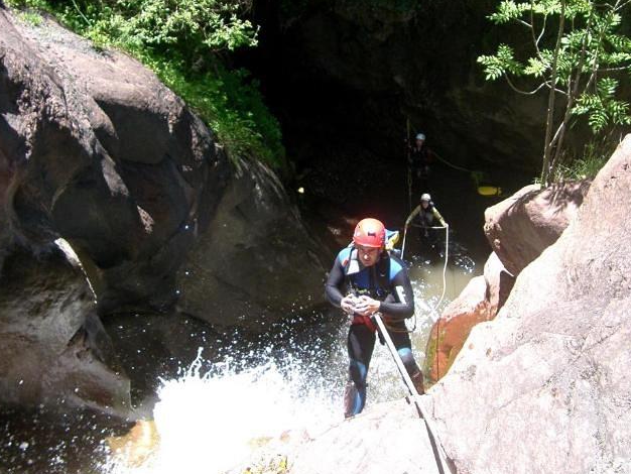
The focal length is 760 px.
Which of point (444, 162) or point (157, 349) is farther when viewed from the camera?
point (444, 162)

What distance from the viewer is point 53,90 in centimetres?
602

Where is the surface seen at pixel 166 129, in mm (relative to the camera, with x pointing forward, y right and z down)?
(7833, -1535, -1110)

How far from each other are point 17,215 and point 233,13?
474 cm

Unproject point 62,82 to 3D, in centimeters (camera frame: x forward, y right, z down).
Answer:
(660, -221, -135)

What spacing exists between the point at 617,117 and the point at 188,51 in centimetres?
514

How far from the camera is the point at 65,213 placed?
6.83 metres

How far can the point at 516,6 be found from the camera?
25.2 feet

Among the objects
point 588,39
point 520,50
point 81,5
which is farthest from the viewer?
point 520,50

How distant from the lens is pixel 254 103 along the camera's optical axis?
11.3 m

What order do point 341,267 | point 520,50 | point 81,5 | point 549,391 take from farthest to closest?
point 520,50, point 81,5, point 341,267, point 549,391

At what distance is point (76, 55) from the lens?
725 cm

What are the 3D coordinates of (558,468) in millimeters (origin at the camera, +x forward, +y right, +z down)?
(3713, 1157, 1095)

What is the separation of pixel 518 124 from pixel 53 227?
9.13 metres

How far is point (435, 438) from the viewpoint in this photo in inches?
169

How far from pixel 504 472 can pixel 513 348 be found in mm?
1110

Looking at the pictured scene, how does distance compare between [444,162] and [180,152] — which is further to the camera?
[444,162]

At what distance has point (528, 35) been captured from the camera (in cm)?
1205

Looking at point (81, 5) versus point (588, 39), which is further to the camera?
point (81, 5)

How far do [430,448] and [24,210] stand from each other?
3.38 meters

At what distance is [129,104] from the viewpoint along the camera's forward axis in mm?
7355

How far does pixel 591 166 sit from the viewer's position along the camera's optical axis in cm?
797

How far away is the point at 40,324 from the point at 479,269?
815 centimetres
